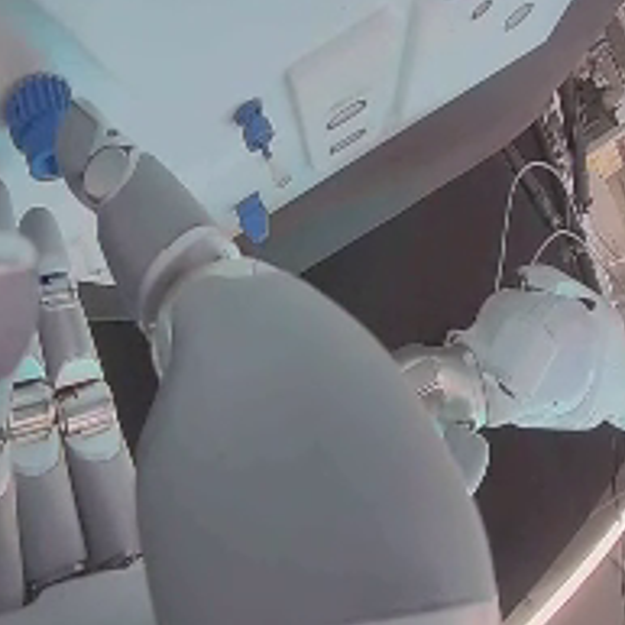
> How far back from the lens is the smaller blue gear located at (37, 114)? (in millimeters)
100mm
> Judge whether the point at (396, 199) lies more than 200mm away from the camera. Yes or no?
yes
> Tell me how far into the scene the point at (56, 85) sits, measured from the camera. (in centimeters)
10.5cm
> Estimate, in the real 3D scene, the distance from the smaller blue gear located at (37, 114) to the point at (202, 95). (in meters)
0.074m
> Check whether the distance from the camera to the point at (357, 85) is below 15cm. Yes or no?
no
